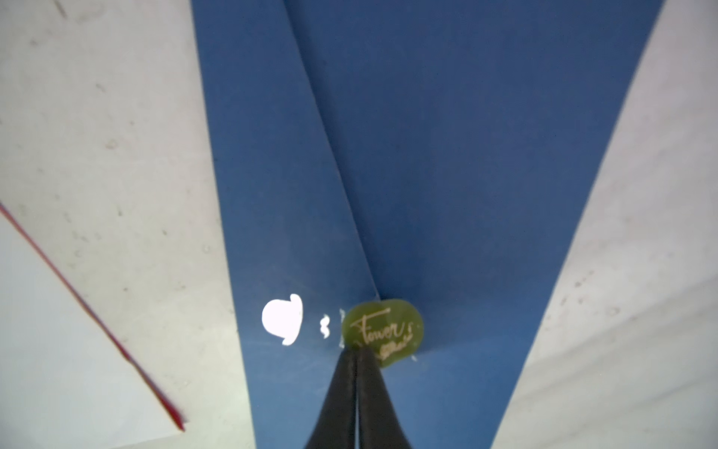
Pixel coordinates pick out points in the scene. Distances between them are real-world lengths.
**Question:** Could you work out the distance between the spot at pixel (99, 256) and the spot at pixel (244, 115)?
**Answer:** 7.9 centimeters

**Question:** What is the distance between the camera and the spot at pixel (244, 115)?
**Answer:** 7.1 centimeters

**Question:** I want to know how far the spot at pixel (429, 101) is from the camera.
**Answer:** 6.6 centimeters

